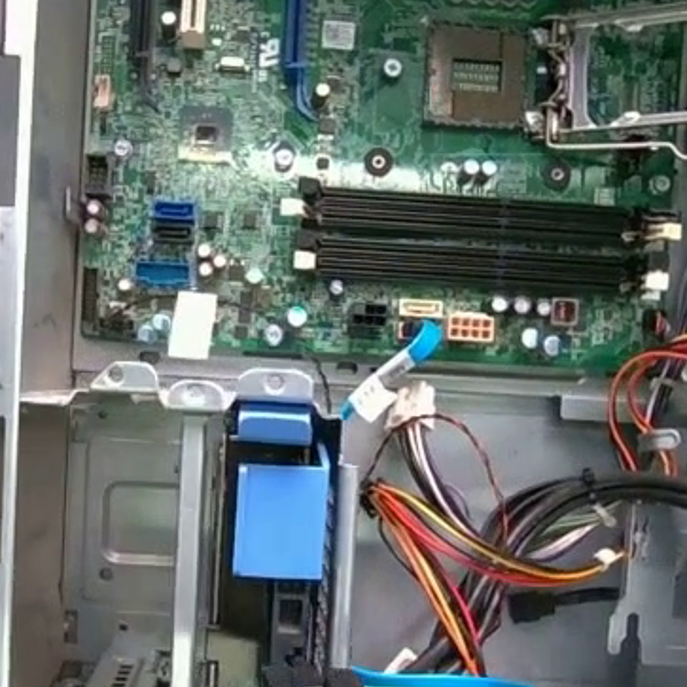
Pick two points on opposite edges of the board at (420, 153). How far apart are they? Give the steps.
Real size ≈ 24.3 cm
Opposite edges: (88, 136), (672, 166)
Size in pixels = √((672 - 88)² + (166 - 136)²) = 585 px
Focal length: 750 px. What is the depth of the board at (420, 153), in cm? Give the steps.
Distance from the camera = focal length · real size / size in pixels = 750 · 24.3 / 585 = 31.2 cm
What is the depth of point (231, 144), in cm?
30.8
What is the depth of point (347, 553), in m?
0.184
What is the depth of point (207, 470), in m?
0.178
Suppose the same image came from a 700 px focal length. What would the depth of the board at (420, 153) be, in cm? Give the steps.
Distance from the camera = focal length · real size / size in pixels = 700 · 24.3 / 585 = 29.1 cm
